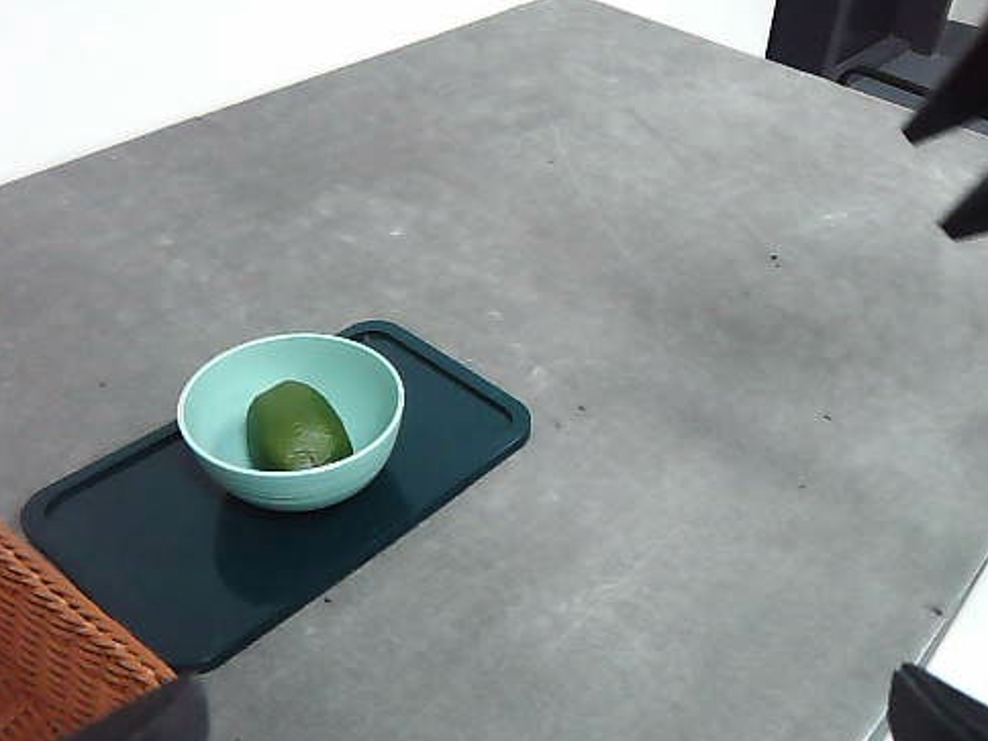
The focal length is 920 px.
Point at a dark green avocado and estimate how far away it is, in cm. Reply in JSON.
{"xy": [297, 423], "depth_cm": 53.3}
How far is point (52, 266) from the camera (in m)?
0.705
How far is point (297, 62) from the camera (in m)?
0.962
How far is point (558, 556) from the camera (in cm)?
52.7
